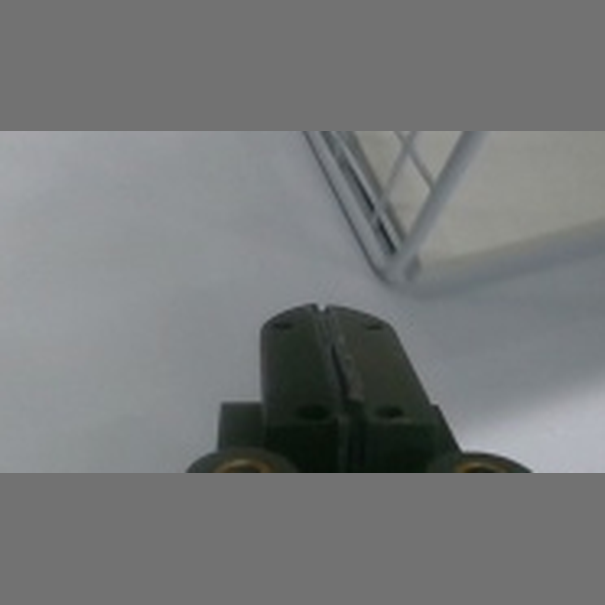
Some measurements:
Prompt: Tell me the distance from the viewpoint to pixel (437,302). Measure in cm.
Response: 20.2

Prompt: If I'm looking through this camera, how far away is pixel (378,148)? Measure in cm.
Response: 21.1

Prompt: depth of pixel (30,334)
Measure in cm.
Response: 17.6

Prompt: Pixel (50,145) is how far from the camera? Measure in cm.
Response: 20.7

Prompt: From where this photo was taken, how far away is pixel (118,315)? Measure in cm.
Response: 18.3

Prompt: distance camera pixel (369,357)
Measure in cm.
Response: 10.4

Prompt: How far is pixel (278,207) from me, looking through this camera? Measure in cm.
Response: 21.0

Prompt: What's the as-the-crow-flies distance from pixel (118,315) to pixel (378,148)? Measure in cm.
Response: 8.8

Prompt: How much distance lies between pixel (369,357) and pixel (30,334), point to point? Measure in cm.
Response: 10.7

